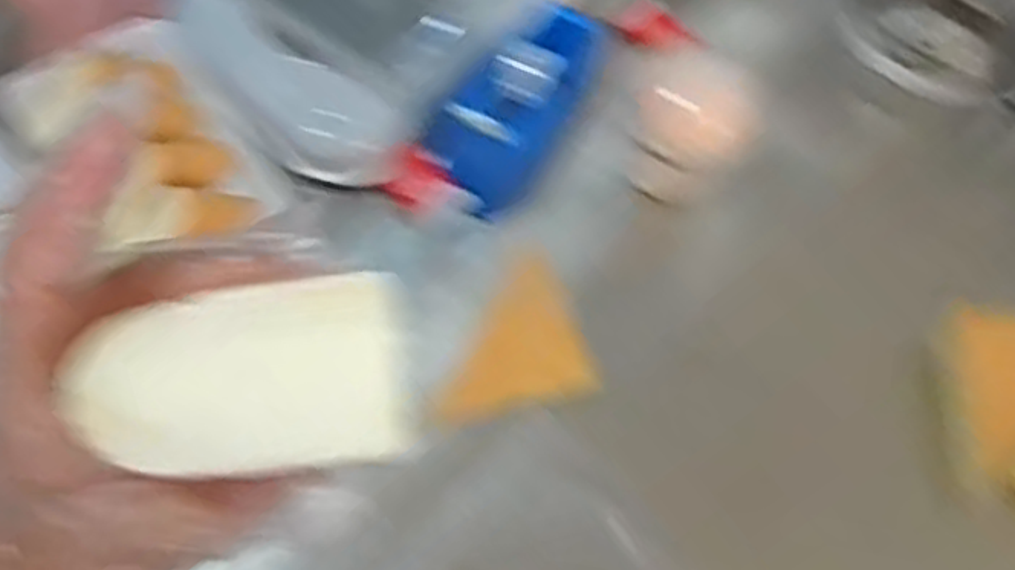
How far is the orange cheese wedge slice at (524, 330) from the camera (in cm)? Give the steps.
Opposite edges: (431, 408), (596, 367)
Real span ≈ 10.9 cm
Apparent span = √((596 - 431)² + (408 - 367)²) = 170 px
Focal length ≈ 1000 px
Depth = focal length × real span / apparent span = 1000 × 10.9 / 170 = 64.1 cm
